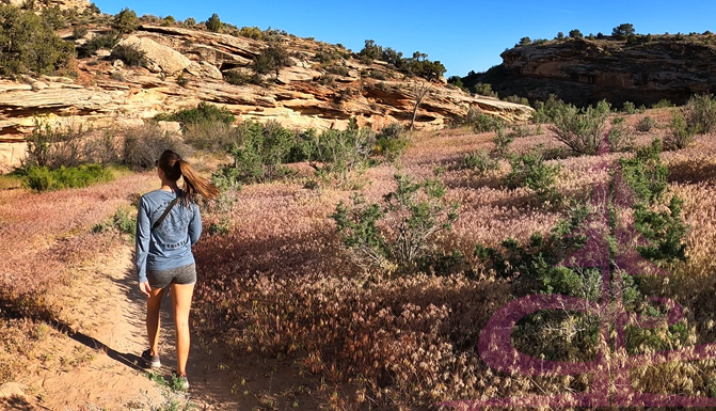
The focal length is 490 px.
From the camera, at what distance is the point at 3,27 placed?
19933mm

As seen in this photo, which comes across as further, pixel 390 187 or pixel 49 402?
pixel 390 187

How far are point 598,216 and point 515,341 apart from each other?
2194mm

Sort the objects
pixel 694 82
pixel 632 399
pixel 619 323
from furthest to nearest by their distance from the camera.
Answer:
1. pixel 694 82
2. pixel 619 323
3. pixel 632 399

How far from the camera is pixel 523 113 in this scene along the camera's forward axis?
132ft

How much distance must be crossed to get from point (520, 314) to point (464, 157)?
1091 centimetres

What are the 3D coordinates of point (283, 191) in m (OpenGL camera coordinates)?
(-1.79, 0.33, -11.57)

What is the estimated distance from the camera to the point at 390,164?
625 inches

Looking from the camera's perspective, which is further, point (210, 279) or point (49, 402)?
point (210, 279)

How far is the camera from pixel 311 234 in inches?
273

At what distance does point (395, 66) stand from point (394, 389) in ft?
149

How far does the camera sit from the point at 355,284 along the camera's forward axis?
5112 millimetres

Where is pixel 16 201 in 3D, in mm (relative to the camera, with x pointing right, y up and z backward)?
(-8628, 109, -12062)

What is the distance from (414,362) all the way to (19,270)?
17.8 ft

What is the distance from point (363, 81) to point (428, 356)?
3715 centimetres

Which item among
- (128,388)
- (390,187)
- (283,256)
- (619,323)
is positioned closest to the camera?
(619,323)

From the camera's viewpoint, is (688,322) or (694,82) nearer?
(688,322)

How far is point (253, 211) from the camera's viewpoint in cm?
924

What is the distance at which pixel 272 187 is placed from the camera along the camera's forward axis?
1229 centimetres

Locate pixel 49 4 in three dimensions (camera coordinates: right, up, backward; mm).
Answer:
(-28156, 18310, -43541)

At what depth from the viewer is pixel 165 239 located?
165 inches

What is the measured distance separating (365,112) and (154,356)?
3375 centimetres

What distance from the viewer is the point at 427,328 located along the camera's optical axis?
414 centimetres
